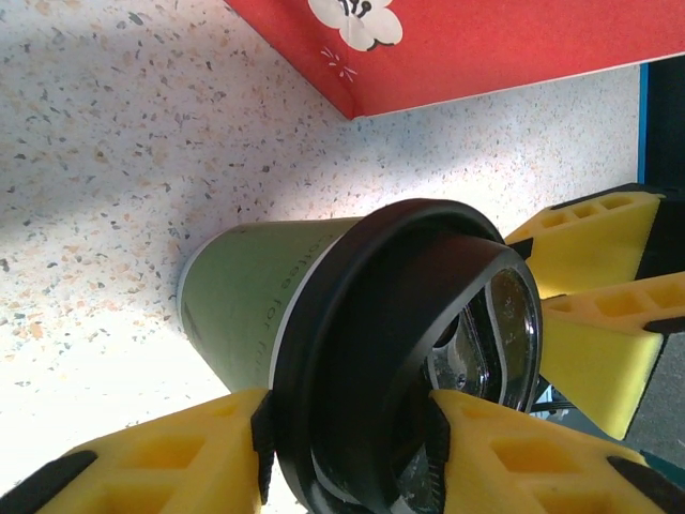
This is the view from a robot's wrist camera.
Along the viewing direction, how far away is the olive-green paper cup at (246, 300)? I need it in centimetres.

11.7 centimetres.

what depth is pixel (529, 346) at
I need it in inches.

4.6 inches.

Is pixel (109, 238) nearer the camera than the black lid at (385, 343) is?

No.

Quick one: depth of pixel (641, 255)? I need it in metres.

0.163 metres.

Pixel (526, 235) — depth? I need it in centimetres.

17.0 centimetres.

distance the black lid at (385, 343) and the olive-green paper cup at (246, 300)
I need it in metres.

0.051 metres.

